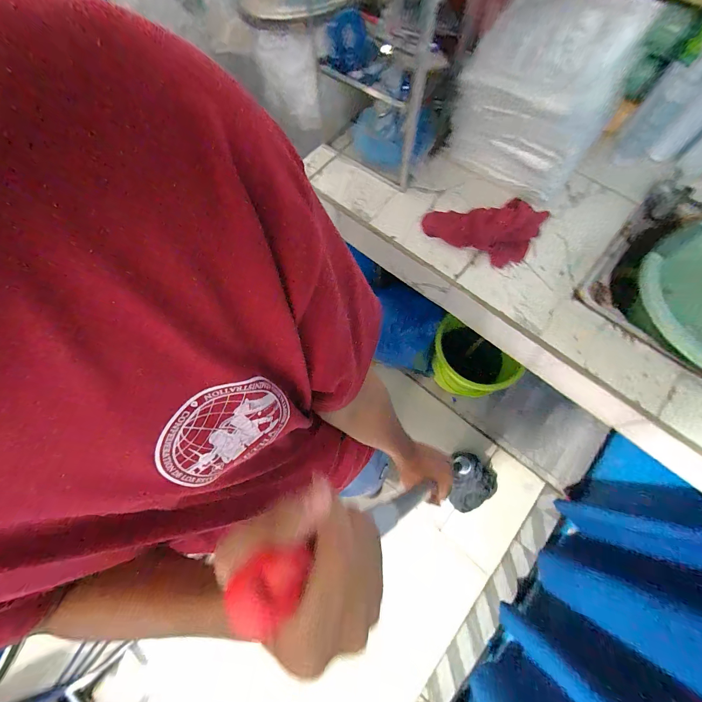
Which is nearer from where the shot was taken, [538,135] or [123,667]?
[538,135]

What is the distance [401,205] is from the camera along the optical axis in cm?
67.1

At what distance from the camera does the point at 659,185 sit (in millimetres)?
615

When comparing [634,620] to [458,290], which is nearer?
[458,290]

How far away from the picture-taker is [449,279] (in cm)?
60.7

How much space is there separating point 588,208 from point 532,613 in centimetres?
112.7

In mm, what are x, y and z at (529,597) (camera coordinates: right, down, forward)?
(569, 784, 991)

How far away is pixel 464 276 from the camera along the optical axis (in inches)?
23.83

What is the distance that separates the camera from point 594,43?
20.21 inches

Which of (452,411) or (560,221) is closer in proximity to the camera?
(560,221)

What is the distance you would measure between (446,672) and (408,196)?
143.5 cm

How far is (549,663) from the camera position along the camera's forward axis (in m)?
0.82

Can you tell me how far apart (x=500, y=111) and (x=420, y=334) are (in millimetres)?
661

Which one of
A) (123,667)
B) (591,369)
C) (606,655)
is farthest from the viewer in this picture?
(123,667)

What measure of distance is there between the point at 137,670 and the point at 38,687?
27.45 inches

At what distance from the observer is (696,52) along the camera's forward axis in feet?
1.69

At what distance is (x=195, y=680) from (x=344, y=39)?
6.102 ft

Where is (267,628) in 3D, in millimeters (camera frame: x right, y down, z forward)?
(-36, 118, 133)

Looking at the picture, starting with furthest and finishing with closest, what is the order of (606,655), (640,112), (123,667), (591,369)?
1. (123,667)
2. (606,655)
3. (640,112)
4. (591,369)

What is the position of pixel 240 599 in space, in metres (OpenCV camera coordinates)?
(-0.050, 0.112, 0.141)

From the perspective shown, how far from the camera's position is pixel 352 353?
241mm

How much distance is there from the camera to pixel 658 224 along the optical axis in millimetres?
617

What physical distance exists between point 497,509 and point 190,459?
1.32 m
